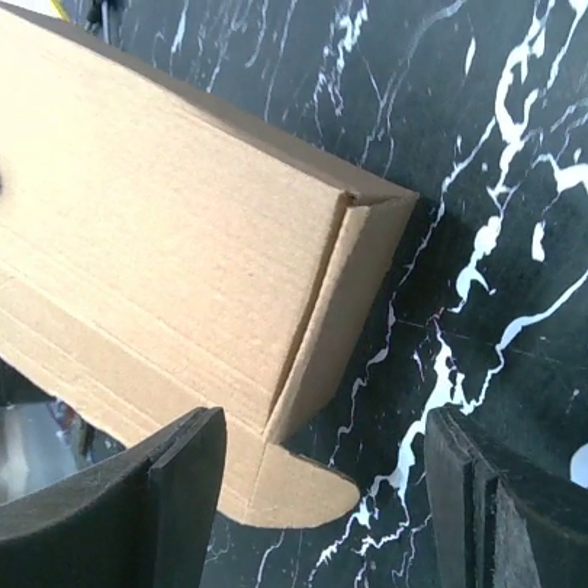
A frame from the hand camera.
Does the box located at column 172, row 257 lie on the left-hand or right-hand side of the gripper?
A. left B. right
A. left
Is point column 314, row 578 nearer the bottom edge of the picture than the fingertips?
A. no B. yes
B. yes
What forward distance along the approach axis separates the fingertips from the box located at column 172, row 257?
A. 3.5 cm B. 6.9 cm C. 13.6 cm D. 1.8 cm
B. 6.9 cm
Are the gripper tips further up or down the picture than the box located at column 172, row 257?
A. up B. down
B. down
